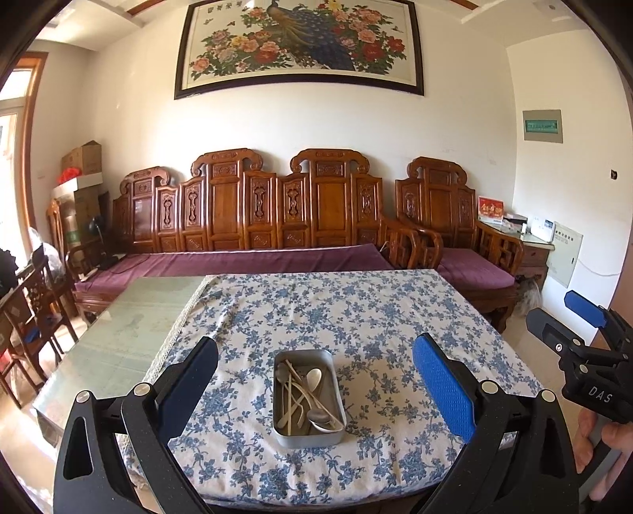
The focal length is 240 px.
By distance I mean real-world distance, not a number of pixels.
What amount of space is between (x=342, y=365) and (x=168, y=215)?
1.586m

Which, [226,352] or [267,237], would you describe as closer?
[226,352]

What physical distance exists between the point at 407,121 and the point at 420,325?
1.454 metres

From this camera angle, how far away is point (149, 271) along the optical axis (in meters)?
1.210

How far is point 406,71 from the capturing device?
47.76 inches

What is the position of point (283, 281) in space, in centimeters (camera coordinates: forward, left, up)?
(89.4, 12.2, -4.7)

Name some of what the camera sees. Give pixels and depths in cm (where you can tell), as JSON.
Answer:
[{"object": "blue-flowered tablecloth", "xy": [336, 316], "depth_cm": 69.9}, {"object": "grey metal tin", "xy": [307, 397], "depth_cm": 41.1}, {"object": "carved wooden sofa", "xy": [277, 214], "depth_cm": 151.8}, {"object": "glass-topped table", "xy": [131, 328]}]

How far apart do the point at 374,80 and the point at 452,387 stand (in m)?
1.817

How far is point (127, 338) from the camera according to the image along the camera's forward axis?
0.543 metres

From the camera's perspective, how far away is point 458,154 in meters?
1.473

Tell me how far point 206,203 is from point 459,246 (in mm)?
1837

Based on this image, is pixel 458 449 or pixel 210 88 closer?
pixel 458 449

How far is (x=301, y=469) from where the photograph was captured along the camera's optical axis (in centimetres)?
29.4

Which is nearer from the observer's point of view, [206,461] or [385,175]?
[206,461]

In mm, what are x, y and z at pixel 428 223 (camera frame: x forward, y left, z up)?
(1572, -795, 319)

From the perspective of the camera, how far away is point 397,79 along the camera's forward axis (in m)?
1.245

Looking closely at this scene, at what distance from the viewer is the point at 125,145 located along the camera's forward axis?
50.88 inches

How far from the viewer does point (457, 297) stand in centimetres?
78.5
